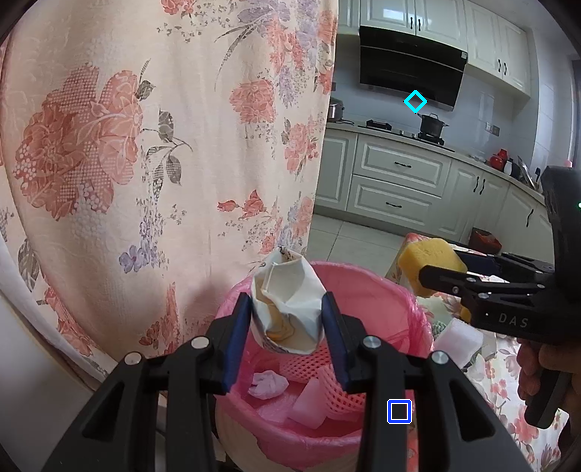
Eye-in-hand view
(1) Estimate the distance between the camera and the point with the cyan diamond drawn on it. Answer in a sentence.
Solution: I'd say 1614 mm.
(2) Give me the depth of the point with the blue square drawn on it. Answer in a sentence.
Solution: It's roughly 43 mm from the lens.
